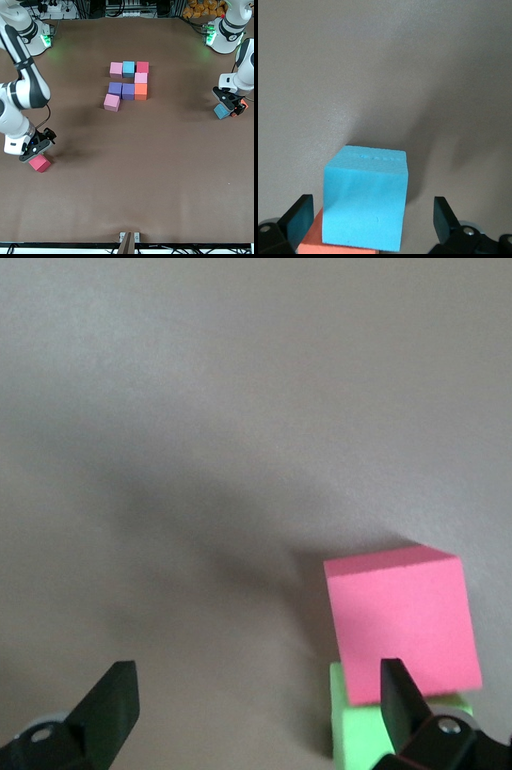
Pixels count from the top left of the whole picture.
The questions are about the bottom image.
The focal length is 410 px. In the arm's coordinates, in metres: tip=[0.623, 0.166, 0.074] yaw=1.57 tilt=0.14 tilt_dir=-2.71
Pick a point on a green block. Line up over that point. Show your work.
Green block: at (354, 739)
Going straight down, the gripper lands at: (276, 618)
Error right in the image ≈ 0.039 m
Error up in the image ≈ -0.040 m
Image right, in the arm's axes = (cos(yaw), sin(yaw)) = (cos(1.57), sin(1.57)) = (0.001, 1.000)
Image up, in the arm's axes = (-sin(yaw), cos(yaw)) = (-1.000, 0.001)
Move = error right * image right + error up * image up = 0.039 * (0.001, 1.000) + (-0.040) * (-1.000, 0.001) = (0.040, 0.039) m
Goal = tip + move = (0.623, 0.166) + (0.040, 0.039) = (0.663, 0.205) m
Length of the move = sqrt(0.040^2 + 0.039^2) = 0.056 m
Lined up already (within 0.02 m)? 0.056 >= 0.02, so no
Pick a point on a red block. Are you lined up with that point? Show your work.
Red block: at (402, 622)
Going straight down, the gripper lands at: (276, 618)
Error right in the image ≈ 0.062 m
Error up in the image ≈ 0.010 m
Image right, in the arm's axes = (cos(yaw), sin(yaw)) = (cos(1.57), sin(1.57)) = (0.001, 1.000)
Image up, in the arm's axes = (-sin(yaw), cos(yaw)) = (-1.000, 0.001)
Move = error right * image right + error up * image up = 0.062 * (0.001, 1.000) + 0.010 * (-1.000, 0.001) = (-0.010, 0.062) m
Goal = tip + move = (0.623, 0.166) + (-0.010, 0.062) = (0.613, 0.228) m
Length of the move = sqrt((-0.010)^2 + 0.062^2) = 0.063 m
Lined up (within 0.02 m)? 0.063 >= 0.02, so no
